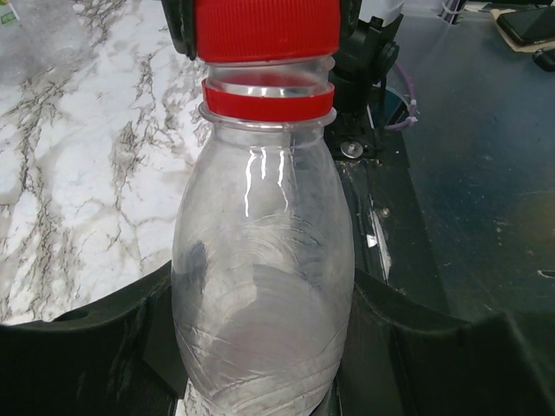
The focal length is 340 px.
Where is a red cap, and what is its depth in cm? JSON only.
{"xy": [238, 30], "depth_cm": 6.2}
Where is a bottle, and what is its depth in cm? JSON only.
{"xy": [263, 264], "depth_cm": 8.2}
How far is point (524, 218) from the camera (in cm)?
42.7
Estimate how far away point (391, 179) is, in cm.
43.6
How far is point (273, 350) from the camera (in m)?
0.086
